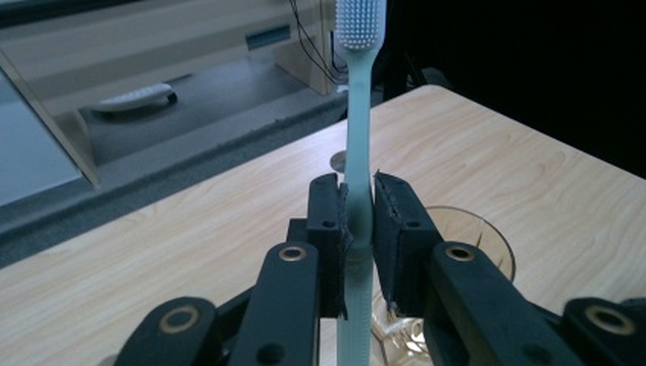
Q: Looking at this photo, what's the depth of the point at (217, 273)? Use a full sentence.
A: The point at (217, 273) lies at roughly 0.330 m from the camera.
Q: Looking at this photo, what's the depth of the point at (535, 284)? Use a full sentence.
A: The point at (535, 284) lies at roughly 0.296 m from the camera.
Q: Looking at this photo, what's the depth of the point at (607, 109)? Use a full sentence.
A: The point at (607, 109) lies at roughly 0.932 m from the camera.
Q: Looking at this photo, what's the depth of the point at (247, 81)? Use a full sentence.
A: The point at (247, 81) lies at roughly 1.929 m from the camera.
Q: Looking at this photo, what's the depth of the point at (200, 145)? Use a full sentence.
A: The point at (200, 145) lies at roughly 1.508 m from the camera.
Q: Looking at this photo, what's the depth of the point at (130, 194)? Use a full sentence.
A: The point at (130, 194) lies at roughly 1.328 m from the camera.
